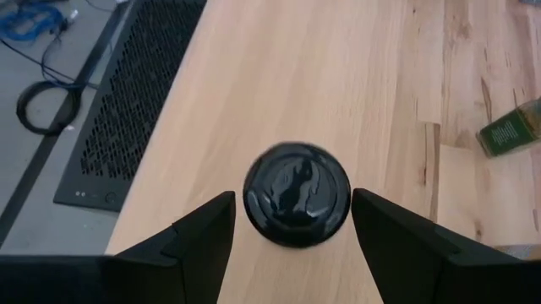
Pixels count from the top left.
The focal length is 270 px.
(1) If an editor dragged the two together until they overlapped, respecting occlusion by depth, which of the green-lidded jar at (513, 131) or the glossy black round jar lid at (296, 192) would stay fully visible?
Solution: the glossy black round jar lid
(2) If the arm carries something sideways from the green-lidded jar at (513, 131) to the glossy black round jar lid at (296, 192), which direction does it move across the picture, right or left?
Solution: left
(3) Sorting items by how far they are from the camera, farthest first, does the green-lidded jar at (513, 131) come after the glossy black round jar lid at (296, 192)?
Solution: no
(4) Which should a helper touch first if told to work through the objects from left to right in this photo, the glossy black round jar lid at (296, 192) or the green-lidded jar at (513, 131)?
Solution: the glossy black round jar lid
